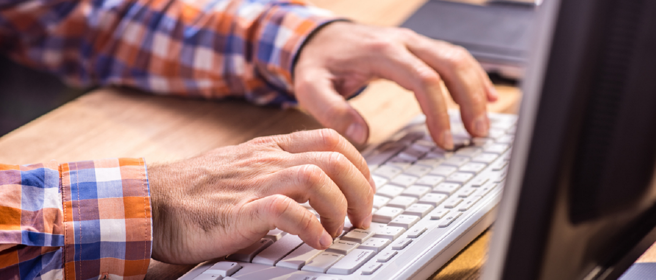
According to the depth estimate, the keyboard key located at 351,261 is 49 centimetres from the camera.
